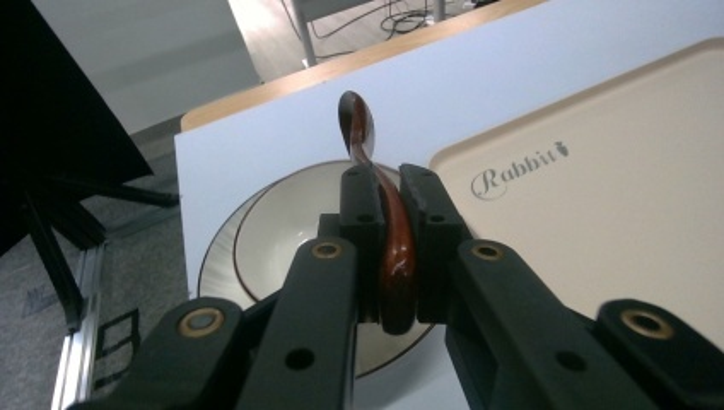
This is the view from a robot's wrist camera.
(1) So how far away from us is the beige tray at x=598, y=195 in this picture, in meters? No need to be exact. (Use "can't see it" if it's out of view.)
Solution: about 0.29m
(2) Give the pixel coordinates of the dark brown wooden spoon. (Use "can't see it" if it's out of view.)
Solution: x=357, y=135
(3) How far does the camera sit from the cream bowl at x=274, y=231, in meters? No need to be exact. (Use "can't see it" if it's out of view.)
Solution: about 0.25m
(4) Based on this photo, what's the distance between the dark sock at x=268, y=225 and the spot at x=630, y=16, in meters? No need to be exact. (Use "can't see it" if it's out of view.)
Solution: can't see it
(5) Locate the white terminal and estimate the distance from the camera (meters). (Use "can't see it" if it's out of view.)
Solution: can't see it
